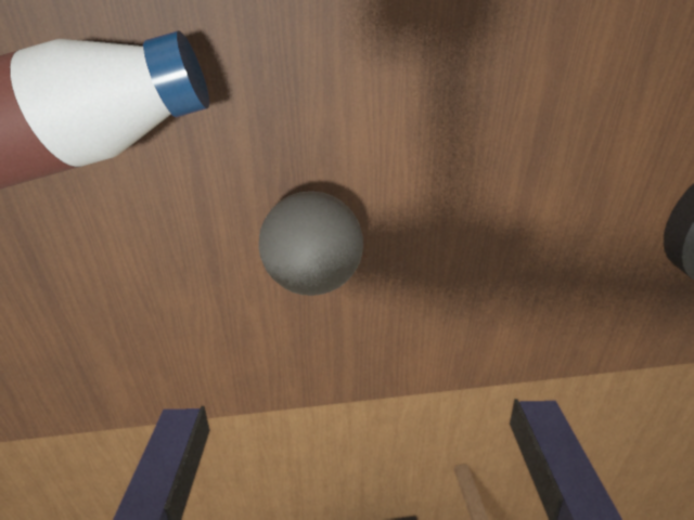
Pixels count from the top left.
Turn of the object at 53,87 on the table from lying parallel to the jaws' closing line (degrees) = 12
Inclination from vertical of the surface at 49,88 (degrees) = 63
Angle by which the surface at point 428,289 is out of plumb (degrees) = 90
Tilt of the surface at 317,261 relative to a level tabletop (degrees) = 12
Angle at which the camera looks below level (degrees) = 56
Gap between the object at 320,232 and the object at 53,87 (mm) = 53
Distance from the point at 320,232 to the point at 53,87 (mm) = 113
